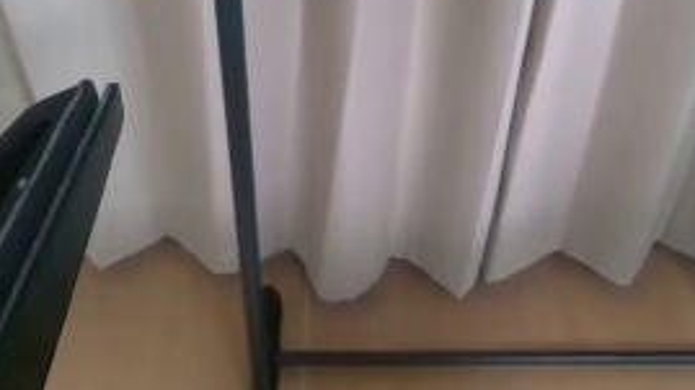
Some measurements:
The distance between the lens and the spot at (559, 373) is 130.2 cm.
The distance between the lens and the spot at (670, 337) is 134.4 cm.
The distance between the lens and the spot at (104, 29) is 106.9 cm.
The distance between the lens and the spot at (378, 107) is 113.3 cm.
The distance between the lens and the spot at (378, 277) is 140.7 cm.
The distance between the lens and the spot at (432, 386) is 129.0 cm.
